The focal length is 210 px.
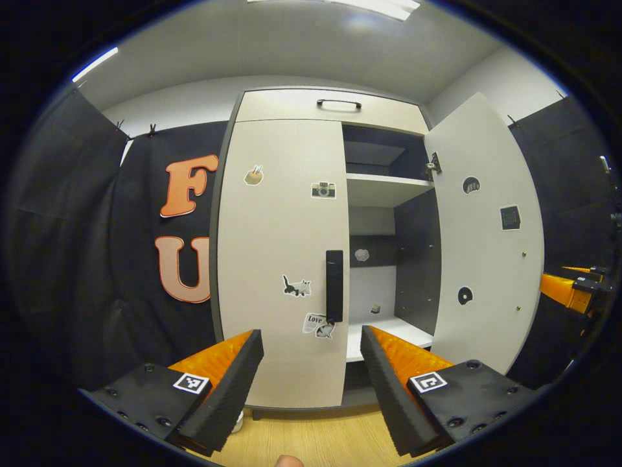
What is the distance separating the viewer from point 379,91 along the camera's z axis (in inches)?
57.42

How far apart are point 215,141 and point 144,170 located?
42.7cm

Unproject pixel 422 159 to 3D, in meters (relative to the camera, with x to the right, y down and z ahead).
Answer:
(0.314, -0.237, 0.491)

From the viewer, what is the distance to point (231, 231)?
37.6 centimetres

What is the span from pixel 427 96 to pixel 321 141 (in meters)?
1.986

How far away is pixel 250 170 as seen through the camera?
397mm

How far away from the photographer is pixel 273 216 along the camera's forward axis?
0.386 m

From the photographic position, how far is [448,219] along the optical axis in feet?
1.304

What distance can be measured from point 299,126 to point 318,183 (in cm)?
17.5

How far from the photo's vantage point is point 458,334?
1.009 ft

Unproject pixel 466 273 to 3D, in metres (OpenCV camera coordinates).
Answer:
(0.317, 0.090, 0.326)

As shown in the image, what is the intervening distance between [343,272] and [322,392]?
34.0 cm

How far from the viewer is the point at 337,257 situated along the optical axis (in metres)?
0.366

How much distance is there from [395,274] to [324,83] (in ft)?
5.897

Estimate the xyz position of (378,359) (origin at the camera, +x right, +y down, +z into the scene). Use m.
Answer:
(0.040, 0.083, 0.096)

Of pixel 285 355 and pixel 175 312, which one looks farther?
pixel 175 312

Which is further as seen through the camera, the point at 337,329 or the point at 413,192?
the point at 413,192

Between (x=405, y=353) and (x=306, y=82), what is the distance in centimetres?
198.9

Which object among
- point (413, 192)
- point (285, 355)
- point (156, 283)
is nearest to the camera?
point (285, 355)

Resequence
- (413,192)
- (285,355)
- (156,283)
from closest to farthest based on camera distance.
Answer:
(285,355) → (413,192) → (156,283)

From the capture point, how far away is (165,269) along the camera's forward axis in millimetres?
735

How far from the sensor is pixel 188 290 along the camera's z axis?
74.2 centimetres

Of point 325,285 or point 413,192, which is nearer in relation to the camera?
point 325,285
